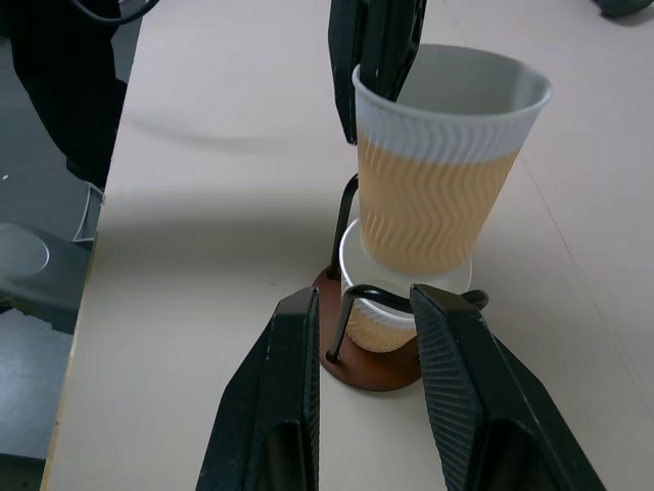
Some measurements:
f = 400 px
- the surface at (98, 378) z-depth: 257 millimeters
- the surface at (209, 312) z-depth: 284 millimeters
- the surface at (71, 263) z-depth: 409 millimeters
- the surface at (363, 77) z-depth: 152 millimeters
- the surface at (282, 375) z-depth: 66 millimeters
